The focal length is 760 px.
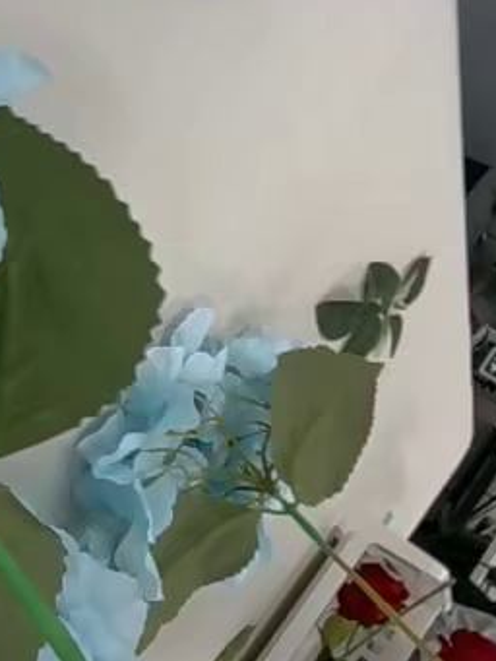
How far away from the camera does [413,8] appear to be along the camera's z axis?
0.42 m

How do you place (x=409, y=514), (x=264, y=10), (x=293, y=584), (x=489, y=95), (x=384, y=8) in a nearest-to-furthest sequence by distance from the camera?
(x=264, y=10) < (x=384, y=8) < (x=293, y=584) < (x=409, y=514) < (x=489, y=95)

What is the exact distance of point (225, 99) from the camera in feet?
1.09

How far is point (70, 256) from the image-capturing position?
0.22 metres

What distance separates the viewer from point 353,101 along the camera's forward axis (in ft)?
1.37

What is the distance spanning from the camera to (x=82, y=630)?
0.987 feet

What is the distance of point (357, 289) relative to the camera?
54.2 cm

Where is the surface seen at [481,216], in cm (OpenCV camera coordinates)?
(82.3, -40.1, 270.9)

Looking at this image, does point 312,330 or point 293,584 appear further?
point 293,584

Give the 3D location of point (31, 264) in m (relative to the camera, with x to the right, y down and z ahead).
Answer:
(-0.062, -0.019, 0.219)

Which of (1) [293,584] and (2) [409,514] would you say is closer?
(1) [293,584]

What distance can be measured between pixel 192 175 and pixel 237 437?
0.15m

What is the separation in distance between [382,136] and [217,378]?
18.0 centimetres

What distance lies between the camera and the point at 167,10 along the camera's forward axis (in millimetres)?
285

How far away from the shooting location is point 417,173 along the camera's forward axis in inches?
20.84

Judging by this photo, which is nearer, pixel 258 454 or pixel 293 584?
pixel 258 454

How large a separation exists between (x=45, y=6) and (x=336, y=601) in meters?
0.77

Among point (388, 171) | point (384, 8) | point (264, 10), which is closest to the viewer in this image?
point (264, 10)

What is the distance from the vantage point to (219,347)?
425 millimetres

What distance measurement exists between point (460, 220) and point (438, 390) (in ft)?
0.90

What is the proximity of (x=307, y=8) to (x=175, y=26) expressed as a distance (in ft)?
0.28

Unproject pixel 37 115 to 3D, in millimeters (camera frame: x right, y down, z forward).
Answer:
(-70, -72, 260)

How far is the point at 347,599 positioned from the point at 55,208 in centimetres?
73.8
